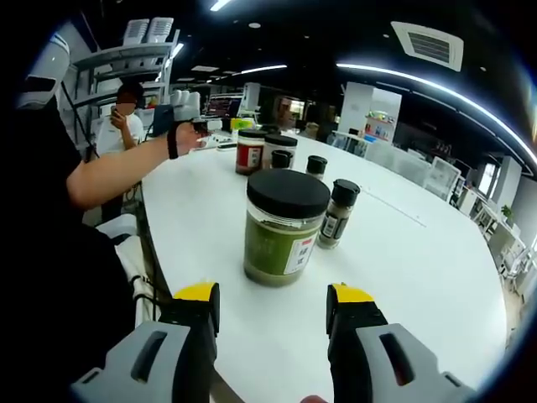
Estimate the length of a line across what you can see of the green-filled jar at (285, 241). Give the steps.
Actual size ~ 13.7 cm
Edges: (284, 284), (289, 168)
Apparent size = sqrt((289 - 284)**2 + (284 - 168)**2) = 116 px
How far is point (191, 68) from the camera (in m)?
3.98
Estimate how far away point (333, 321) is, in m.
0.08
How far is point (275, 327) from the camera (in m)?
0.16
